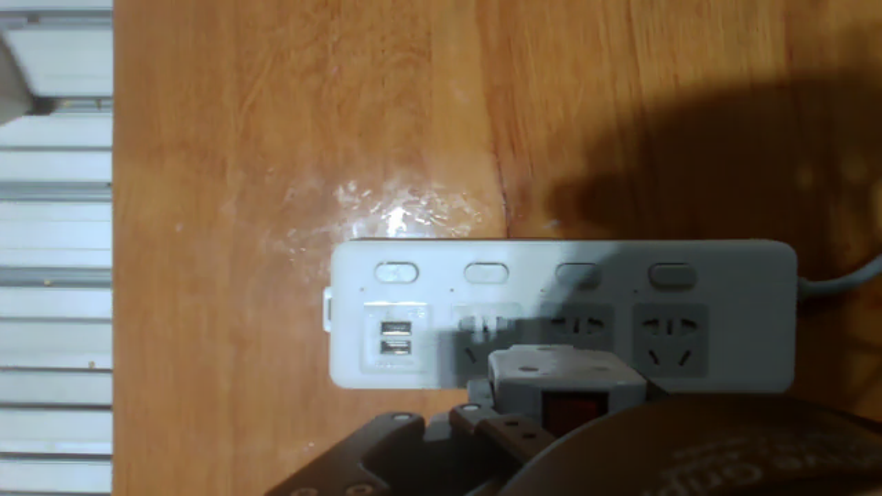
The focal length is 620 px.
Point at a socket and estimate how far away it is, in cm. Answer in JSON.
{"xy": [671, 324], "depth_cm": 28.5}
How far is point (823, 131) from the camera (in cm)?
31.4
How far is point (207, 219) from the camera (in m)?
0.324
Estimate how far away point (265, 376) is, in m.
0.323
